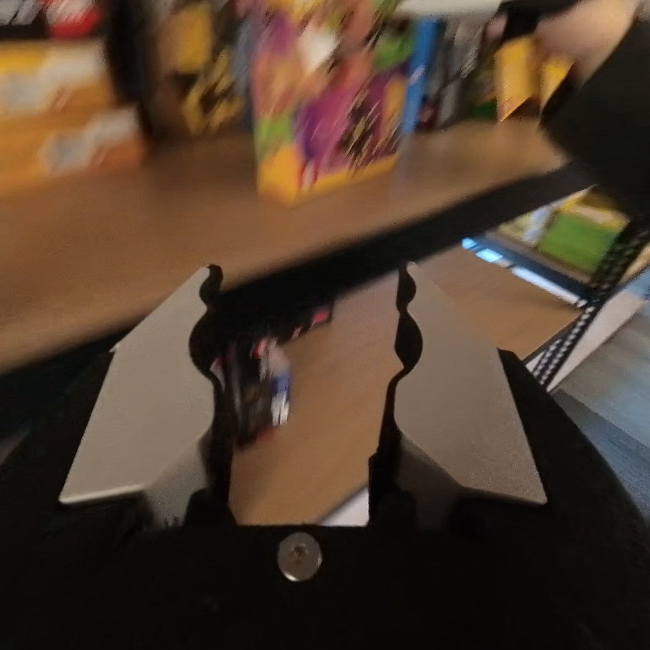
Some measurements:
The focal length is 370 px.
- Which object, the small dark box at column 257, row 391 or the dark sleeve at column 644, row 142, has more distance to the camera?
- Farther: the small dark box
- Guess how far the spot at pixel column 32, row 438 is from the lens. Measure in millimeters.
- 70 millimeters or so.
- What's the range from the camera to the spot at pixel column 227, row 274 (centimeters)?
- I'd say 22.5 centimeters.
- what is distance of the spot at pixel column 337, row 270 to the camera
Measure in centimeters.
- Looks like 28.4 centimeters.
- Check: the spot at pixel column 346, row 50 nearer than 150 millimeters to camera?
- No.
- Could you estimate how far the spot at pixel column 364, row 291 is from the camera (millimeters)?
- Its depth is about 1070 millimeters.
